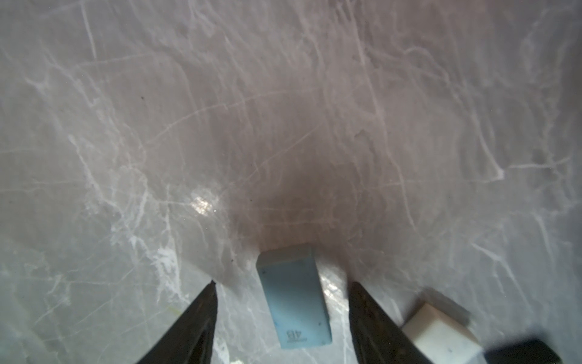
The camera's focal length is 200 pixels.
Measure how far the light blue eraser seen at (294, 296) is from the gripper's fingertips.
Approx. 0.3 inches
